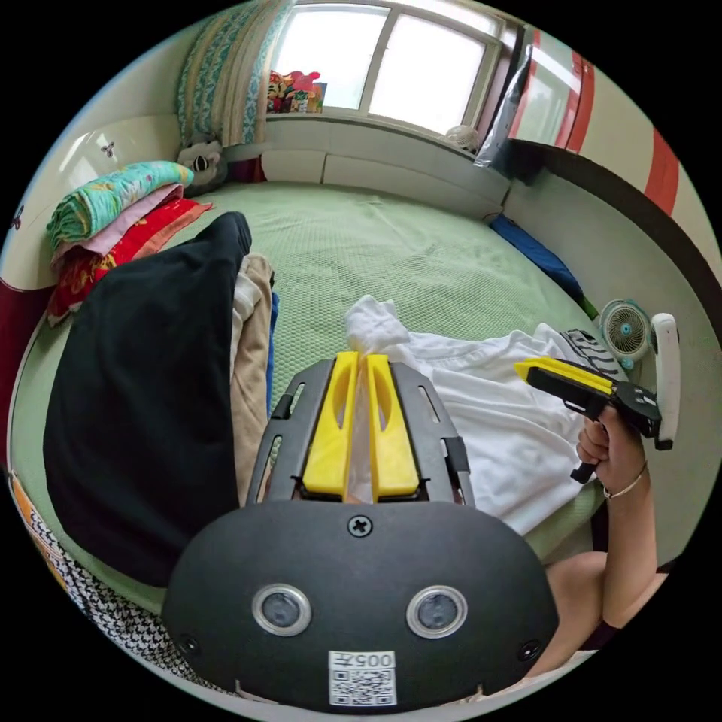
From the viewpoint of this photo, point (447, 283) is 476 millimeters away.
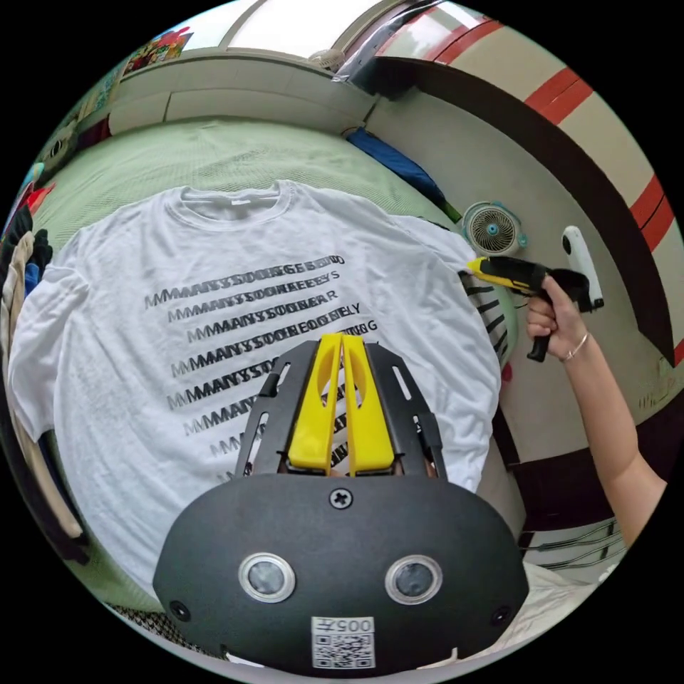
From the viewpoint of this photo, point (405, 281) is 304 millimeters away.
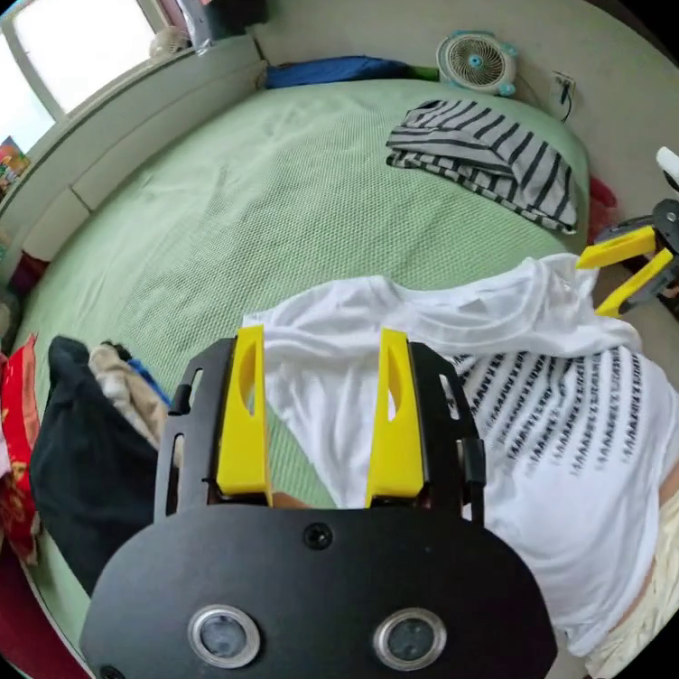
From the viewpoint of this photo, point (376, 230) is 383 millimeters away.
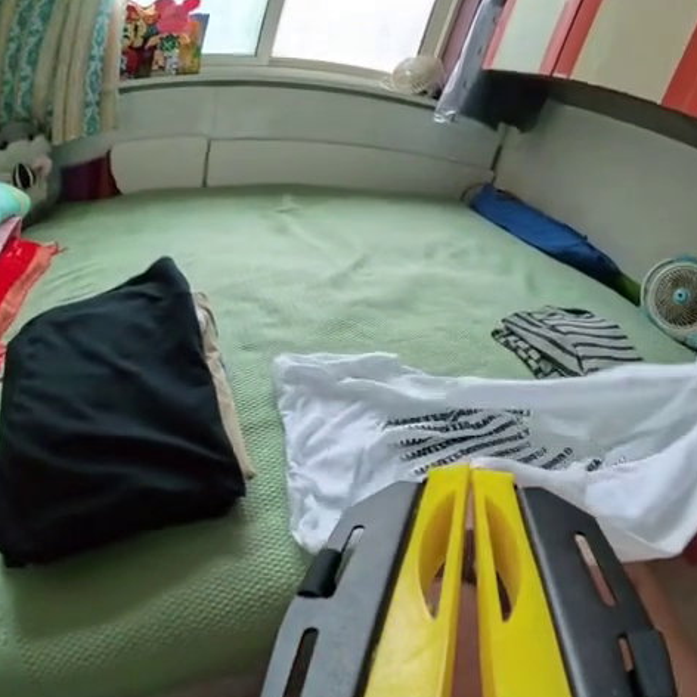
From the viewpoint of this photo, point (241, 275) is 1039 millimeters away.
